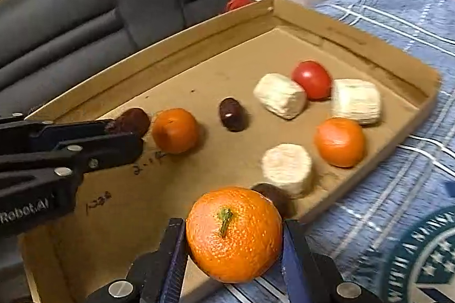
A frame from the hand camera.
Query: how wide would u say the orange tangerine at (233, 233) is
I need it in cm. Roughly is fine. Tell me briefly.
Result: The orange tangerine at (233, 233) has a width of 3cm.
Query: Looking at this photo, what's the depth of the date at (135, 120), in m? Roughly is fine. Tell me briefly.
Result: Looking through the camera, the date at (135, 120) is about 0.19m away.
